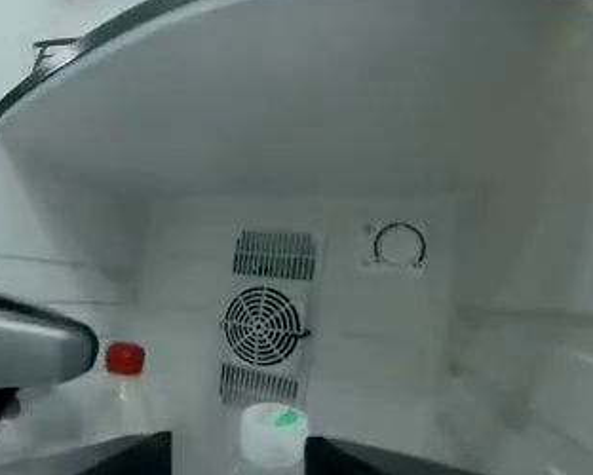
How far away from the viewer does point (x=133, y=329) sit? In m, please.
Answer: 0.313 metres
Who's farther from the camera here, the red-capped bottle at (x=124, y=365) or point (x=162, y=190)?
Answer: point (x=162, y=190)
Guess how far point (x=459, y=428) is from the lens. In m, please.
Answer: 0.185 metres
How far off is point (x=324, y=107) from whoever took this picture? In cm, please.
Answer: 17.2 centimetres
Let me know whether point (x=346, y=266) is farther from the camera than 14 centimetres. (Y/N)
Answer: Y
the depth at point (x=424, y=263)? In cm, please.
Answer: 25.6 centimetres
